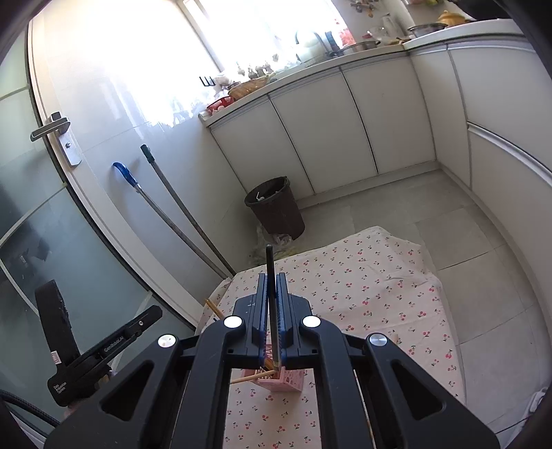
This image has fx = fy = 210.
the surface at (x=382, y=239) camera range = 506 mm
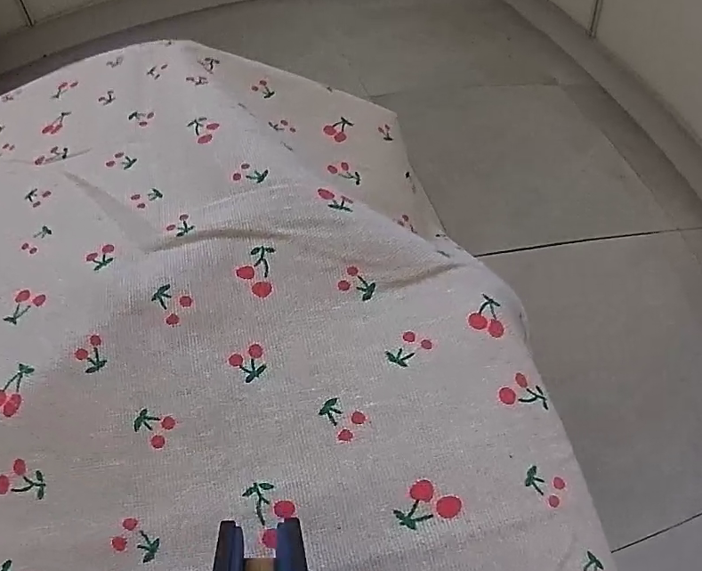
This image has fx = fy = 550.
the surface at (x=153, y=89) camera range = 245 mm
